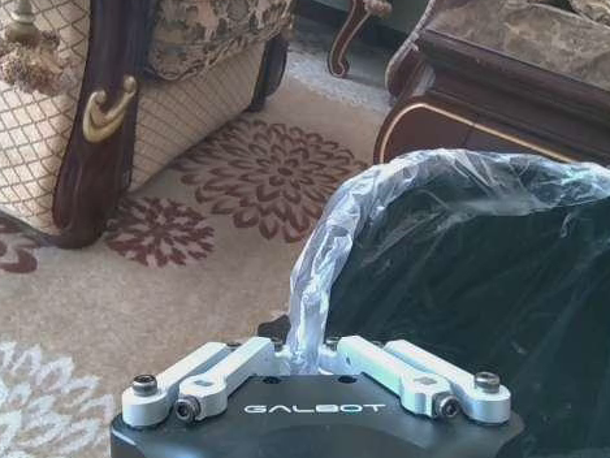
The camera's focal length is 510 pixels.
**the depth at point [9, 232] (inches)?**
34.1 in.

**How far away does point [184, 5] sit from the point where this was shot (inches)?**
31.5 in.

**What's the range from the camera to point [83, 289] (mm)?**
816 mm.

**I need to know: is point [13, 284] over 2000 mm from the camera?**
Nope.

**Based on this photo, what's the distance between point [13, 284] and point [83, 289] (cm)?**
10.7 cm.

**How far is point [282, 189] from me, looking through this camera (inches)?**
48.9 in.

